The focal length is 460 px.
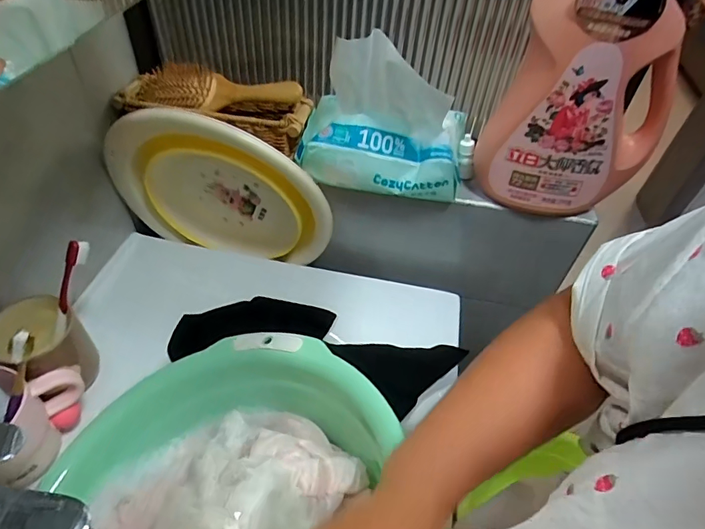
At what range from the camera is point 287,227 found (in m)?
0.645

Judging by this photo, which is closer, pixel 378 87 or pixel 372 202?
pixel 378 87

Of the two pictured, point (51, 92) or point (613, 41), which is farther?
point (51, 92)

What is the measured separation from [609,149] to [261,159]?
1.243 feet

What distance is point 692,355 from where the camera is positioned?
0.702 ft

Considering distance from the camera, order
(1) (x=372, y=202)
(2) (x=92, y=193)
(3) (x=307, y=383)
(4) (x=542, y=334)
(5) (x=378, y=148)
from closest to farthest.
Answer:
1. (4) (x=542, y=334)
2. (3) (x=307, y=383)
3. (5) (x=378, y=148)
4. (1) (x=372, y=202)
5. (2) (x=92, y=193)

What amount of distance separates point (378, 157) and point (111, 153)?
33.3 centimetres

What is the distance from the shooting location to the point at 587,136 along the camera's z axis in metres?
0.485

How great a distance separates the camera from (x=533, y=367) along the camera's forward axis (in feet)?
1.024

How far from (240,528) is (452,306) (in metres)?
0.412

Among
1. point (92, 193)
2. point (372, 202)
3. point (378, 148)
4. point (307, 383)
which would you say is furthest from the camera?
point (92, 193)

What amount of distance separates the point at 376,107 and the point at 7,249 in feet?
2.018

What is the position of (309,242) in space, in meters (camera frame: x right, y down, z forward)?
(-0.059, -0.030, 0.630)

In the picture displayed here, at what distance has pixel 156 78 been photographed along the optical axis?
0.590 meters

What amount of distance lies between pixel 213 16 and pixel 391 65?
26.6 cm

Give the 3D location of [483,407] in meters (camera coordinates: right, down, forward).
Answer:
(0.088, 0.096, 0.309)

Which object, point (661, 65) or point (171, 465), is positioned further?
point (171, 465)

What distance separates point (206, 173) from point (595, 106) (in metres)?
0.459

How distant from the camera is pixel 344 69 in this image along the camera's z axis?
0.503 m

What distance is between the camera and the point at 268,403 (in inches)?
20.44

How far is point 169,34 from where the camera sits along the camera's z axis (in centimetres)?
61.4

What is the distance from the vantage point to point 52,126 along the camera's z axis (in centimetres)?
58.6

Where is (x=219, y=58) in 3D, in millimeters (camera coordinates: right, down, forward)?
(-182, -283, 633)
